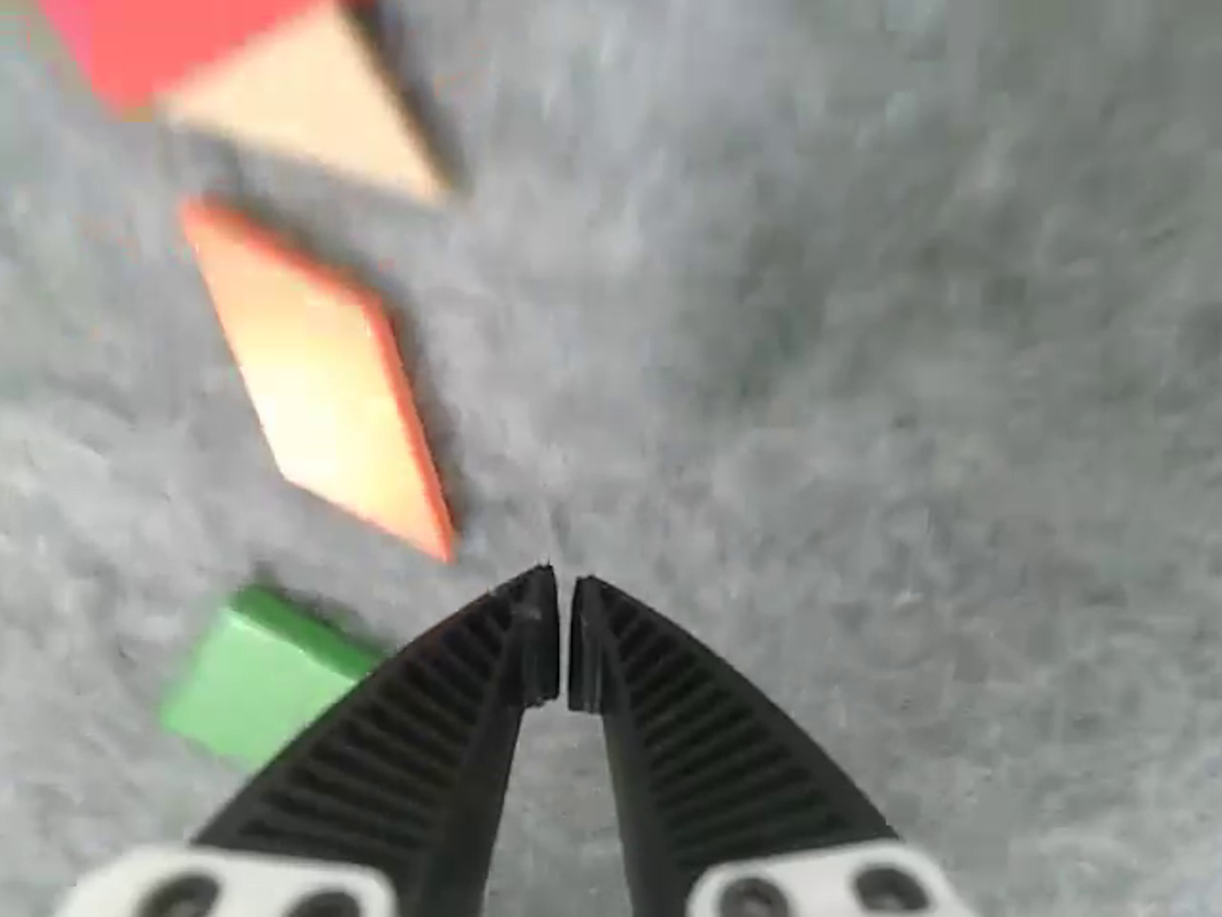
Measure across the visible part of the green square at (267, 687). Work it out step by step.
Actual span ≈ 3.3 cm
Edge pixels: (225, 755), (311, 617)
Span in pixels = √((311 − 225)² + (755 − 617)²) = 163 px
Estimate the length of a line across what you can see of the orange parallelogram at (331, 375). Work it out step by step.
Actual span ≈ 2.7 cm
Edge pixels: (254, 406), (396, 350)
Span in pixels = √((396 − 254)² + (406 − 350)²) = 153 px
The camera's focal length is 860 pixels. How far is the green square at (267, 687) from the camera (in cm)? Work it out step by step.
Depth = focal length × actual span ÷ span in pixels = 860 × 3.3 ÷ 163 = 17.4 cm
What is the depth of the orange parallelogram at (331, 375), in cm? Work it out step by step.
Depth = focal length × actual span ÷ span in pixels = 860 × 2.7 ÷ 153 = 15.2 cm
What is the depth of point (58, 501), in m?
0.166
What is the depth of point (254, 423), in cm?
16.0
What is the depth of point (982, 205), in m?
0.143
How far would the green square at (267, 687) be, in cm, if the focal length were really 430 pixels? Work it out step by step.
Depth = focal length × actual span ÷ span in pixels = 430 × 3.3 ÷ 163 = 8.7 cm
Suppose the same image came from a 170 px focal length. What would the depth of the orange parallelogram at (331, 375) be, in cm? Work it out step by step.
Depth = focal length × actual span ÷ span in pixels = 170 × 2.7 ÷ 153 = 3.0 cm
